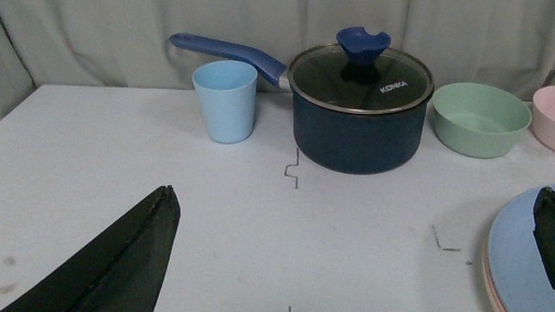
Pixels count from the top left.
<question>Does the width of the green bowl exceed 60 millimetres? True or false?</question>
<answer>true</answer>
